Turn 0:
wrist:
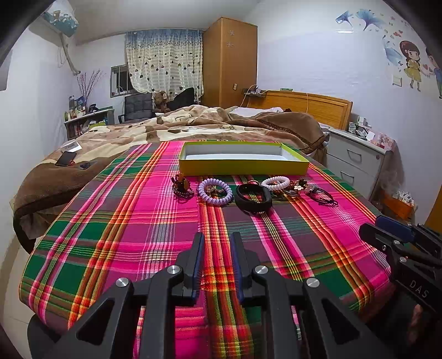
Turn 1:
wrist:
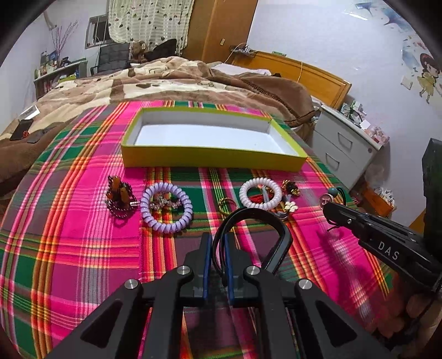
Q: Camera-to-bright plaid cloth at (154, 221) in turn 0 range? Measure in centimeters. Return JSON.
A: {"result_cm": 21.1}
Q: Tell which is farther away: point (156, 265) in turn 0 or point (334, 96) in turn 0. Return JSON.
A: {"result": "point (334, 96) in turn 0"}
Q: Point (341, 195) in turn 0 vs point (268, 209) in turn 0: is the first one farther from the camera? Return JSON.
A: {"result": true}
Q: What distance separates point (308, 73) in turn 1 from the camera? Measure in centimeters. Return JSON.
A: {"result_cm": 101.3}
